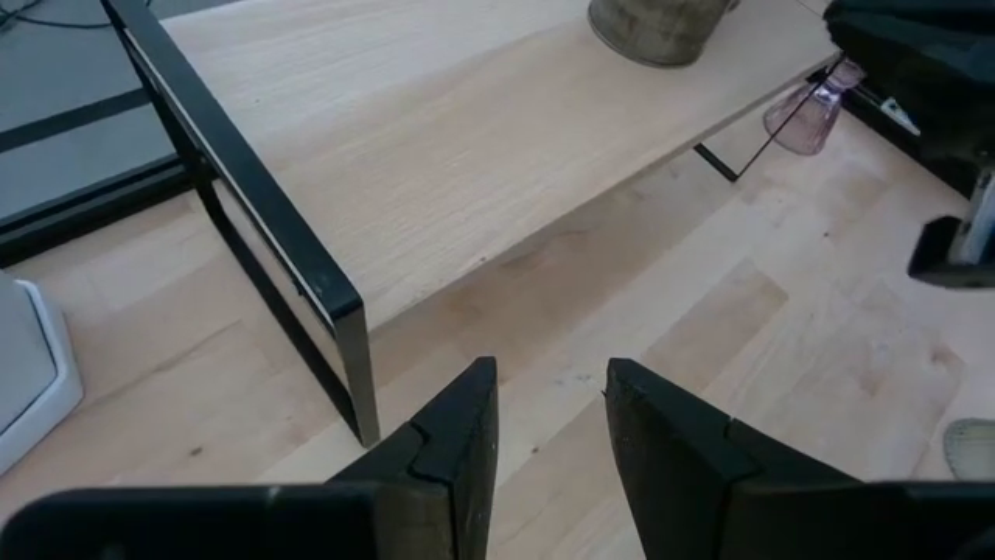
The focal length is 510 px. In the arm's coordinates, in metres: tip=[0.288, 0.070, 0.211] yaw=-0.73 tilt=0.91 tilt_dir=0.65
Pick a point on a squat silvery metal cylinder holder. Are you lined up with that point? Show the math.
Squat silvery metal cylinder holder: pixel (658, 30)
Spot straight below the gripper: (433, 506)
Error right in the picture ≈ 0.098 m
Error up in the picture ≈ 0.240 m
Picture right, in the arm's axes = (cos(yaw), sin(yaw)) = (cos(-0.73), sin(-0.73)) = (0.745, -0.667)
Picture up, in the arm's axes = (-sin(yaw), cos(yaw)) = (0.667, 0.745)
Move = error right × picture right + error up × picture up = 0.098 × (0.745, -0.667) + 0.240 × (0.667, 0.745) = (0.233, 0.113) m
New position = tip + move = (0.288, 0.070) + (0.233, 0.113) = (0.521, 0.183) m
Length of the move = √(0.233² + 0.113²) = 0.259 m
Lined up (within 0.02 m)? 0.259 ≥ 0.02, so no
